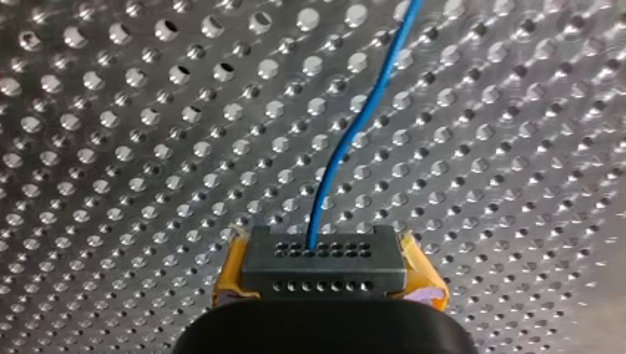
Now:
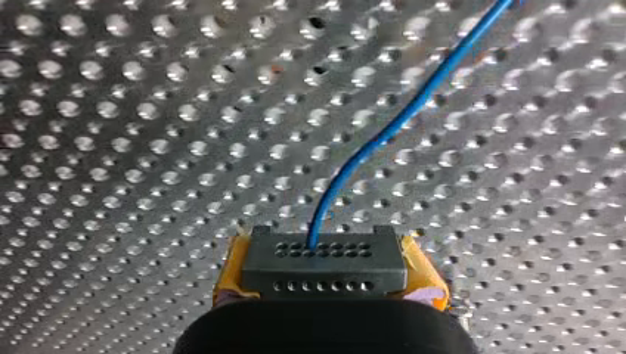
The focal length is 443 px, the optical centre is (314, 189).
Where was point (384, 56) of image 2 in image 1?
[133, 138]
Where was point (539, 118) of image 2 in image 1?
[272, 173]
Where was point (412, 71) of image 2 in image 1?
[159, 147]
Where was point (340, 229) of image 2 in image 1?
[158, 273]
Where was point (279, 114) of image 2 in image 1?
[68, 187]
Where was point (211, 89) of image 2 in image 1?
[6, 173]
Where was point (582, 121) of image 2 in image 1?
[305, 172]
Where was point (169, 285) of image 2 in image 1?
[32, 336]
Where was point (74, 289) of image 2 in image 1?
out of view
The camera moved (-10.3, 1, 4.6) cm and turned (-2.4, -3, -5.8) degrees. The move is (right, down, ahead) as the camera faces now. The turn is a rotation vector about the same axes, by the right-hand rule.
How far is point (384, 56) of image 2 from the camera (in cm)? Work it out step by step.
Match in image 1: (133, 138)
Lens distortion: small
Corrected for the turn = (133, 138) rotated by (2.4, 3, 5.8) degrees = (165, 104)
Parallax in x = 165 - 384 = -219 px
Pixels from centre = 165 - 314 = -149 px
Depth = (focal length · move right - pixels from centre · move ahead) / parallax = (443 · (-10.3) - (-149) · 4.6) / (-219) = (-4562.9 - (-685.4)) / (-219) = -3877.5 / (-219) = 17.7 cm
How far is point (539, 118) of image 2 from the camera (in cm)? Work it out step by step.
Match in image 1: (272, 173)
Lens distortion: small
Corrected for the turn = (272, 173) rotated by (2.4, 3, 5.8) degrees = (298, 152)
Parallax in x = 298 - 539 = -241 px
Pixels from centre = 298 - 314 = -16 px
Depth = (focal length · move right - pixels from centre · move ahead) / parallax = (443 · (-10.3) - (-16) · 4.6) / (-241) = (-4562.9 - (-73.6)) / (-241) = -4489.3 / (-241) = 18.6 cm
